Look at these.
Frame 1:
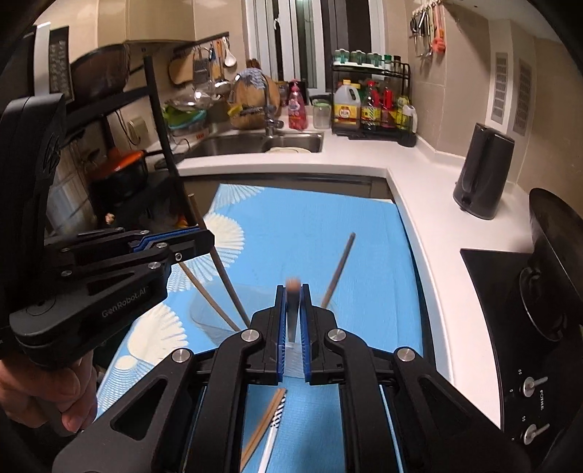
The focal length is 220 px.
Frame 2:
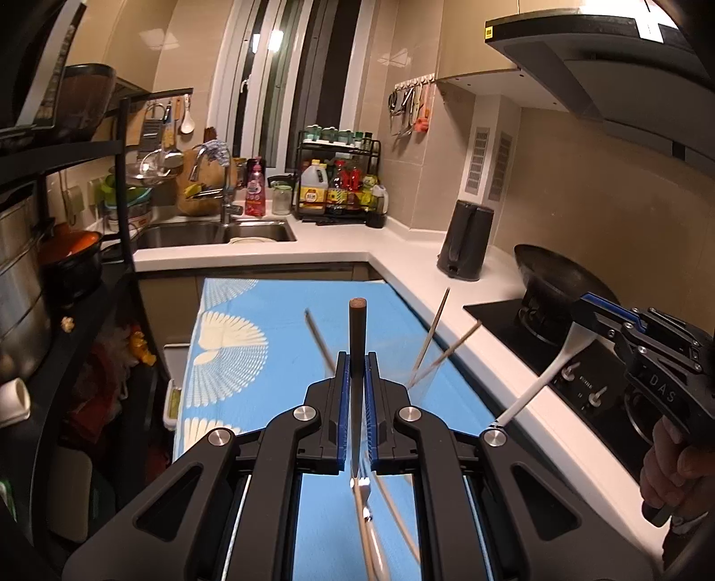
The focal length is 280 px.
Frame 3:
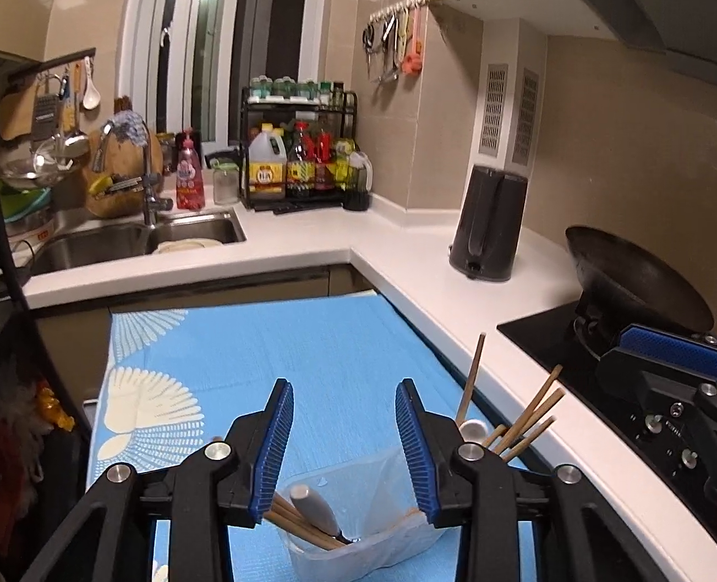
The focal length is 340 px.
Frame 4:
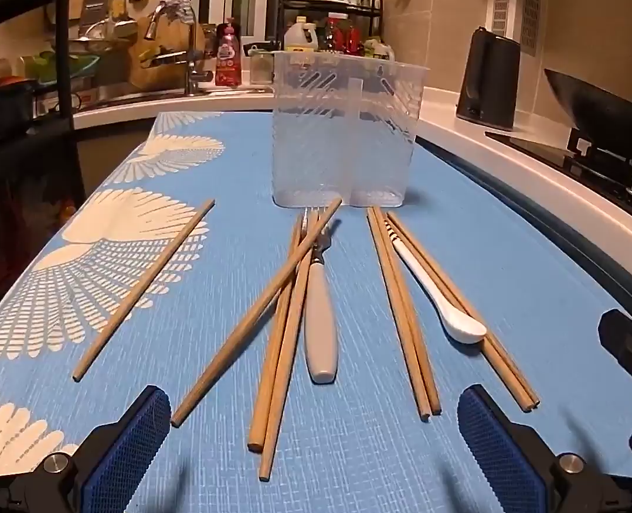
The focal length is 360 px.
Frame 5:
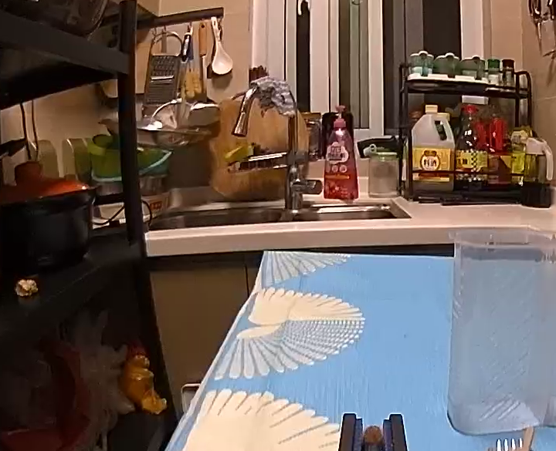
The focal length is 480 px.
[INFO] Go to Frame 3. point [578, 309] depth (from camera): 0.59 m
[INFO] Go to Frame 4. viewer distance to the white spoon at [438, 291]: 0.24 m
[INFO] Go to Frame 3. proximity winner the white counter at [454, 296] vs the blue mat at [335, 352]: The blue mat
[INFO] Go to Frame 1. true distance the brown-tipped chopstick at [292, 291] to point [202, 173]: 0.83 m
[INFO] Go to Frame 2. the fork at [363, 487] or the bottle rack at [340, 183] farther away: The bottle rack
